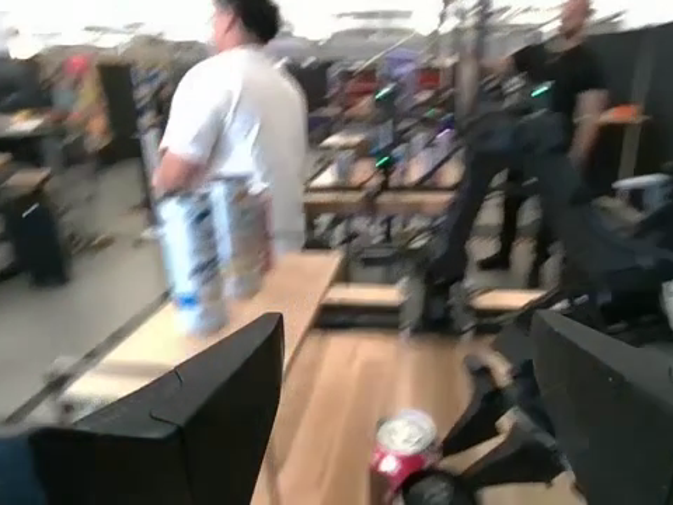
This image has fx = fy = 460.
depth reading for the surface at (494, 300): 85.0 cm
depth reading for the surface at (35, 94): 389.8 cm
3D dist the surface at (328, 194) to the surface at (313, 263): 119.5 cm
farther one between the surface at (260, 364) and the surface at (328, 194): the surface at (328, 194)
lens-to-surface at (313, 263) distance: 73.6 cm
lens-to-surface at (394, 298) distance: 89.7 cm
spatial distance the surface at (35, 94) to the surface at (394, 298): 419.9 cm
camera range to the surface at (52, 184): 395.8 cm
